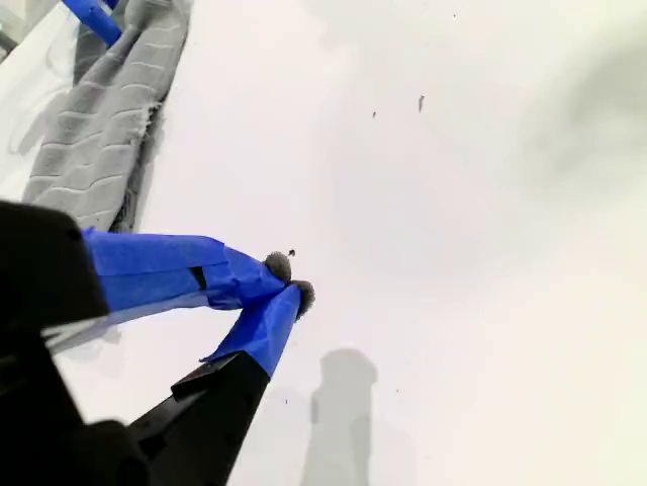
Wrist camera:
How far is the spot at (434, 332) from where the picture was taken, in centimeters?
16.5 centimeters

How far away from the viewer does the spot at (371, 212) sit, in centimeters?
19.9 centimeters

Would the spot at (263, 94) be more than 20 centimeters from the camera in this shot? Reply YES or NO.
YES

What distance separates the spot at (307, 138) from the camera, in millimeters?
239 millimeters

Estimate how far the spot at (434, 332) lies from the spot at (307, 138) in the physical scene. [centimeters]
12.5 centimeters

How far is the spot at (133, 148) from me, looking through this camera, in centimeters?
30.9 centimeters

